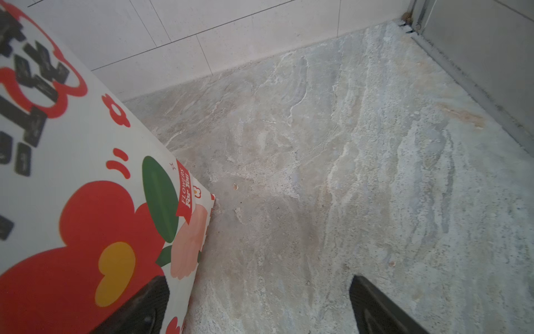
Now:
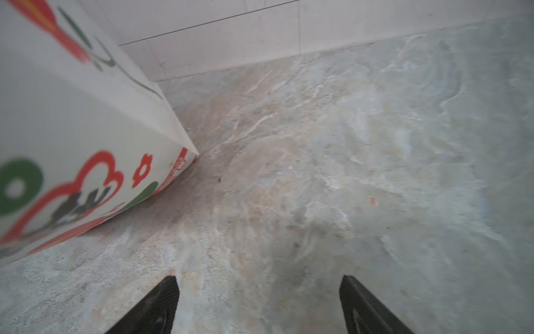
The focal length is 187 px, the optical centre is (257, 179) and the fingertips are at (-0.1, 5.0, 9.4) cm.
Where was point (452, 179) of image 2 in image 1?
[282, 163]
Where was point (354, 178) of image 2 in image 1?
[227, 172]
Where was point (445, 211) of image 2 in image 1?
[274, 185]
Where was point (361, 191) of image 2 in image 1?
[229, 181]
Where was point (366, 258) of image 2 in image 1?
[224, 225]
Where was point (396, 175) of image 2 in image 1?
[252, 166]
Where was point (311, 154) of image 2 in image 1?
[203, 159]
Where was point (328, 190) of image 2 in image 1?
[210, 184]
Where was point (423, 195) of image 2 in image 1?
[265, 177]
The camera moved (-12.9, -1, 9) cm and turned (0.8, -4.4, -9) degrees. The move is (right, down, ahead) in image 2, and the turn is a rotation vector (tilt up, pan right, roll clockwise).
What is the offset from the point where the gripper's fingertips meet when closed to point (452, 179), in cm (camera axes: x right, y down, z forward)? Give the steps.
Match in image 1: (282, 163)
Lens distortion: small
With the camera's turn undone = (282, 163) rotated by (-0.8, 4.4, 9) degrees = (299, 171)
Shift in x = 299 - 452 = -153 px
Pixels from centre = 299 - 257 = 42 px
Depth = (focal length × move right - pixels from centre × move ahead) / shift = (187 × (-12.9) - 42 × 9) / (-153) = (-2412.3 - 378) / (-153) = -2790.3 / (-153) = 18.2 cm
Right of the camera = (x - centre x) × depth / focal length = (452 - 257) × 18.2 / 187 = 19.0 cm
Down from the camera = (y - centre y) × depth / focal length = (179 - 179) × 18.2 / 187 = 0.0 cm
Offset = (right, down, depth) - fingertips = (19.0, 0.0, 18.2) - (-0.1, 5.0, 9.4) = (19.1, -5.0, 8.8) cm
Would closing now pinch that exact spot? no
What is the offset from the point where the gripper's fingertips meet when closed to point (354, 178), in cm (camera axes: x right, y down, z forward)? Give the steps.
Match in image 1: (227, 172)
Lens distortion: small
With the camera's turn undone = (227, 172) rotated by (-0.8, 4.4, 9) degrees = (243, 171)
Shift in x = 243 - 354 = -111 px
Pixels from centre = 243 - 257 = -14 px
Depth = (focal length × move right - pixels from centre × move ahead) / shift = (187 × (-12.9) - (-14) × 9) / (-111) = (-2412.3 - (-126)) / (-111) = -2286.3 / (-111) = 20.6 cm
Right of the camera = (x - centre x) × depth / focal length = (354 - 257) × 20.6 / 187 = 10.7 cm
Down from the camera = (y - centre y) × depth / focal length = (178 - 179) × 20.6 / 187 = -0.1 cm
Offset = (right, down, depth) - fingertips = (10.7, -0.1, 20.6) - (-0.1, 5.0, 9.4) = (10.8, -5.1, 11.2) cm
Would closing now pinch that exact spot? no
